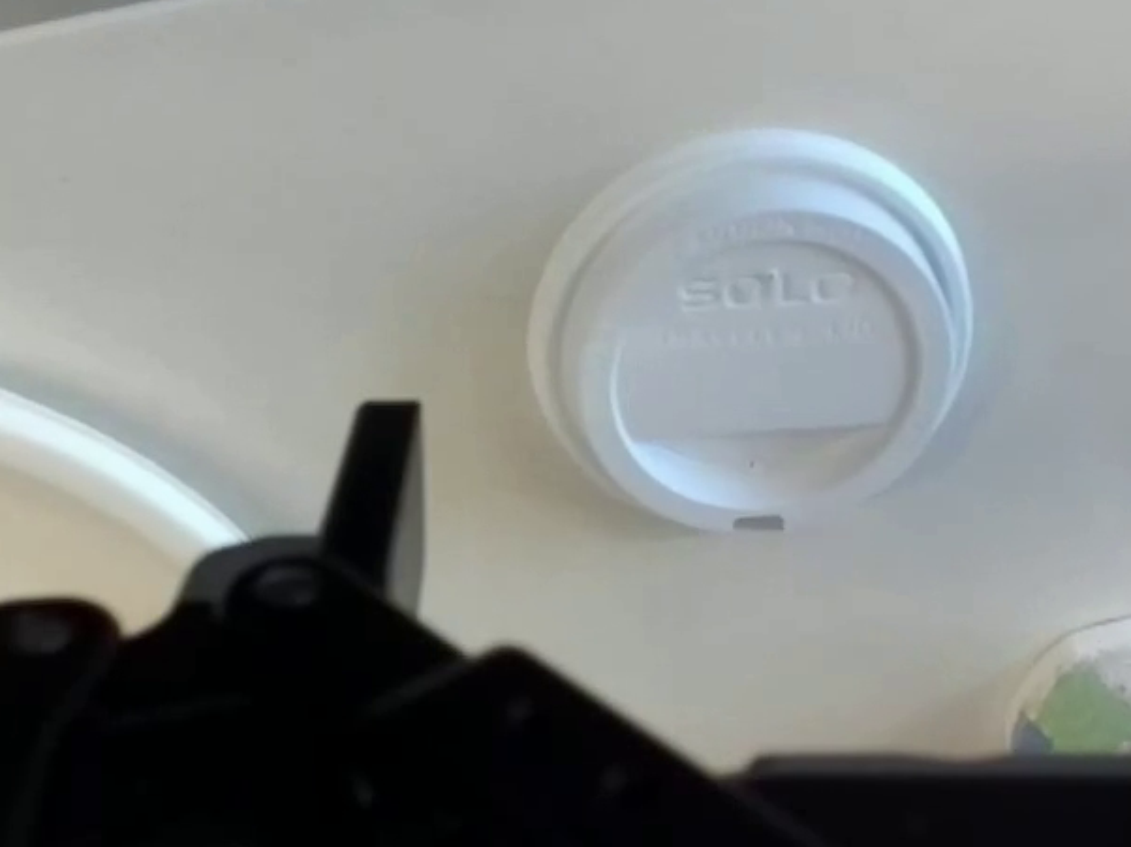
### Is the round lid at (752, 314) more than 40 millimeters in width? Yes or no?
Yes

